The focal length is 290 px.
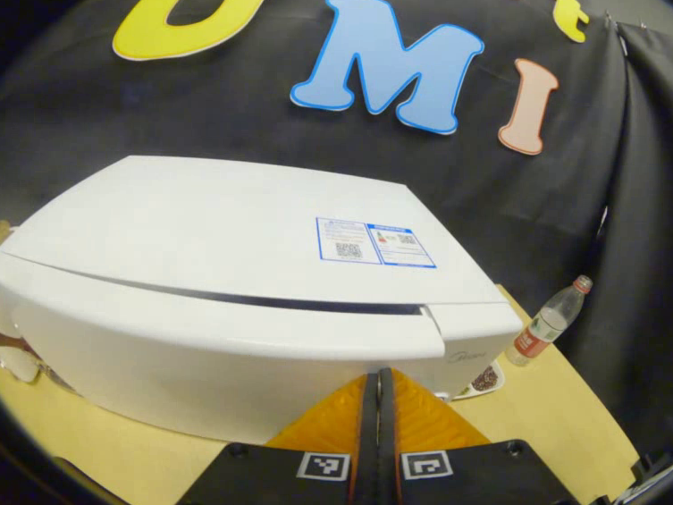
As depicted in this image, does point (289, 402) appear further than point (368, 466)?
Yes

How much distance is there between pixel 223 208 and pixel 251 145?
30.7 centimetres

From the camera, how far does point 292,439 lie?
0.273 ft

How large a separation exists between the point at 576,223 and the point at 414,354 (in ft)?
3.083

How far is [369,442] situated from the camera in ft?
0.254

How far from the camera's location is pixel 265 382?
141mm

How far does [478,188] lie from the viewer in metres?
0.623

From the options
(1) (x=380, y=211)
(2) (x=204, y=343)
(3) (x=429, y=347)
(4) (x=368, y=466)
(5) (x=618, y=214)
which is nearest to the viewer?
(4) (x=368, y=466)

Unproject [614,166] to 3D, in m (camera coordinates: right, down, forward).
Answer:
(0.874, -0.320, 0.544)

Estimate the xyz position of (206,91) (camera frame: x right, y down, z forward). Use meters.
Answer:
(-0.236, -0.308, 0.382)

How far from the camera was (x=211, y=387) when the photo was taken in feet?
0.480

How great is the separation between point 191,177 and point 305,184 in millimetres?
125

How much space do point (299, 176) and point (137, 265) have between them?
22.2cm

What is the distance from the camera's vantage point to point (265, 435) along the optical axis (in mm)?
213

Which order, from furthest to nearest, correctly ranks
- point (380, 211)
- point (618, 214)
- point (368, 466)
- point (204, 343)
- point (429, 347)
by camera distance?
1. point (618, 214)
2. point (380, 211)
3. point (429, 347)
4. point (204, 343)
5. point (368, 466)

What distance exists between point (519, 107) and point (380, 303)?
69.8 centimetres

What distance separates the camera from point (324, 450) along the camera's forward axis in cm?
7.5

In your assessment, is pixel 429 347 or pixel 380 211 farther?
pixel 380 211

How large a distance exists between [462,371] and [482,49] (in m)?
0.689

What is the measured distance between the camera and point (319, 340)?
13.4cm

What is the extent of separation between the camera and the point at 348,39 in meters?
0.381

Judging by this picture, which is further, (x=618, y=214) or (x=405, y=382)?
(x=618, y=214)

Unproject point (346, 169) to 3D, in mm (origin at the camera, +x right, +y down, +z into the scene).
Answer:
(16, -186, 541)
